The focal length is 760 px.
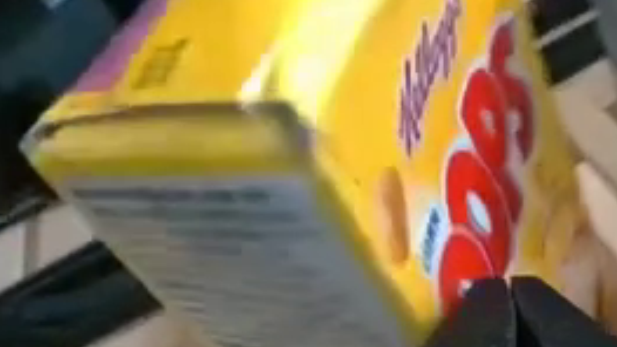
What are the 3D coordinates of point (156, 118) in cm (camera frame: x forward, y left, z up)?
(9.4, 1.7, 0.6)

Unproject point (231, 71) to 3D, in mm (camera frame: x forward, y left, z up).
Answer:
(91, 8, 12)

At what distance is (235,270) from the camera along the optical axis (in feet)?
0.34

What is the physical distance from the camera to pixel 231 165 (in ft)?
0.29

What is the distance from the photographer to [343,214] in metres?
0.09

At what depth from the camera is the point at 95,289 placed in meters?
0.53

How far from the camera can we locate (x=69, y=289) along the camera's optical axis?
54.4 centimetres

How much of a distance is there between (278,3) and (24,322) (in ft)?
1.49

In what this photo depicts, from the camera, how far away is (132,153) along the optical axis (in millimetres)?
94

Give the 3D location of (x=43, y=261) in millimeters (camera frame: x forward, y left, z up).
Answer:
(608, 193, -66)

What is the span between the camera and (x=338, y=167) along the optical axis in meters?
0.09

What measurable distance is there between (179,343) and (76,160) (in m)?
0.15

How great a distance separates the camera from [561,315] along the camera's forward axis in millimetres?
86

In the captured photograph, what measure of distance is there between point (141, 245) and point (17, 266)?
0.55m

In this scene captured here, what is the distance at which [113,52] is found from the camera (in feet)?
0.36
